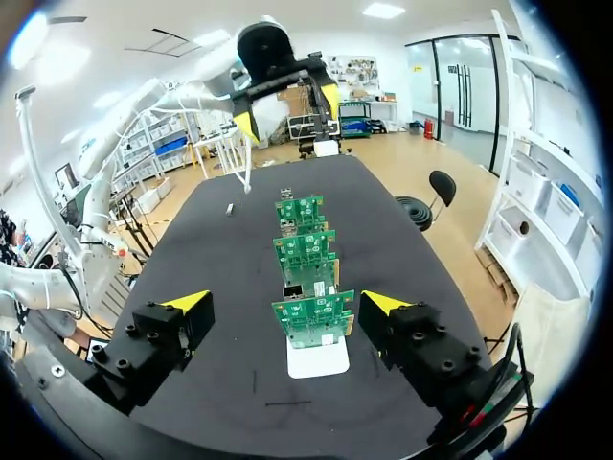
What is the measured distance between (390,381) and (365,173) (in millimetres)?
588

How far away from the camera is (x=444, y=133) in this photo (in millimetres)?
3190

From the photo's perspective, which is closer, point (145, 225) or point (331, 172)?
point (331, 172)

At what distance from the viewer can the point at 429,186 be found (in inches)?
75.05

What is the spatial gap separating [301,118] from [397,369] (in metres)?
3.71

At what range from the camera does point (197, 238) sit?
490mm

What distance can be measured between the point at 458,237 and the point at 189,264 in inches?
70.89

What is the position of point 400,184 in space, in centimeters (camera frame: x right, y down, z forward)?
(118.2, -45.2, 202.9)

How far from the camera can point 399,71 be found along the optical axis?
3.11m

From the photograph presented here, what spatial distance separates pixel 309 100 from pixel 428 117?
309.0 cm

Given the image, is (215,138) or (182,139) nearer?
(215,138)

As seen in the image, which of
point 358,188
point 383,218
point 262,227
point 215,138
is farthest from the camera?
point 215,138

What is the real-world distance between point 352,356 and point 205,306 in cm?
21.7

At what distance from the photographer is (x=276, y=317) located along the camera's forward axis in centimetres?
28.7

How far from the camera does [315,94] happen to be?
2.15 meters

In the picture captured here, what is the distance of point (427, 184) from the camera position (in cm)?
195.1

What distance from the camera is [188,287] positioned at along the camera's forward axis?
35.8 centimetres

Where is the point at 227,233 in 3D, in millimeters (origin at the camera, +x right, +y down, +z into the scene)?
(-168, 21, 485)

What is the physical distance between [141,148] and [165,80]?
1.67 meters

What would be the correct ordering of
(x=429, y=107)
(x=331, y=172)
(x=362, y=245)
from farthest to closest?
1. (x=429, y=107)
2. (x=331, y=172)
3. (x=362, y=245)

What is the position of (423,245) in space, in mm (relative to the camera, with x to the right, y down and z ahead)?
(252, 41, 340)

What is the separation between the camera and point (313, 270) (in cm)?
24.0

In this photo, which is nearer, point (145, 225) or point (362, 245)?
point (362, 245)
